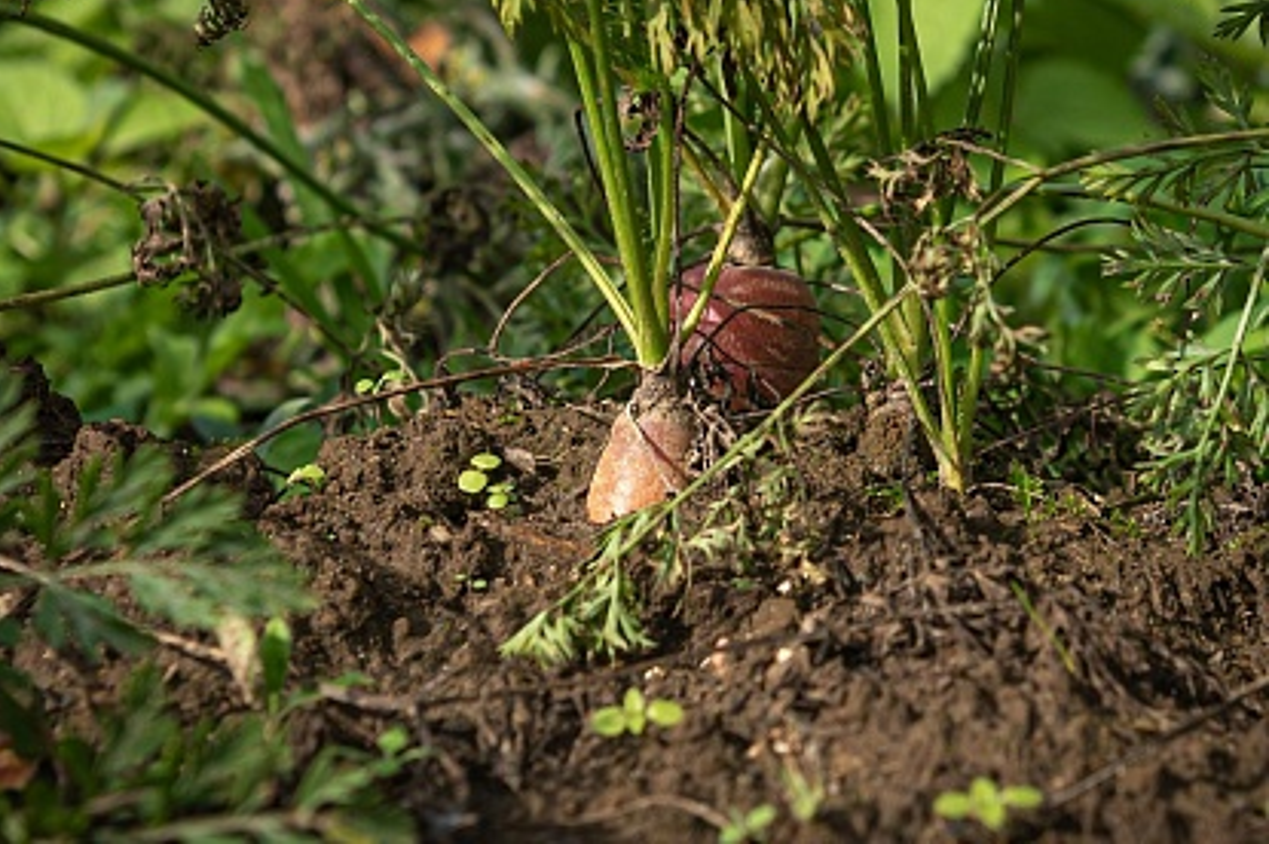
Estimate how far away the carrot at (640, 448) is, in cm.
177.8
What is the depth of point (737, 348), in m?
1.852
